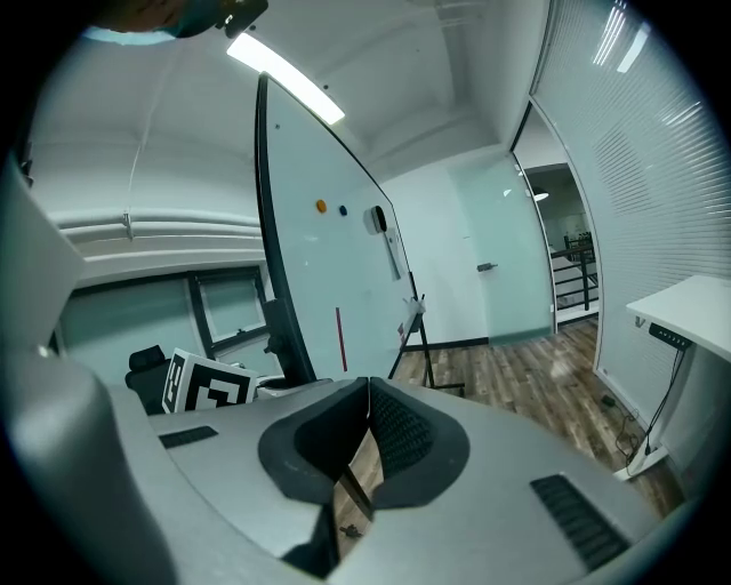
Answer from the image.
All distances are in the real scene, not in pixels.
How far from point (258,289) is point (463,351)?
approx 293 cm

Give me the depth of point (258,289).
Estimated at 221 cm.

Please report the distance between the lens and point (468,177).
Roughly 175 cm from the viewpoint.

Estimate the camera's range to point (454,303).
That's 212 cm.

Between point (408,367) and point (408,347), how much farther out is the latter?
Point (408,347) is farther by 43 cm.

depth of point (463,351)
205 cm from the camera.

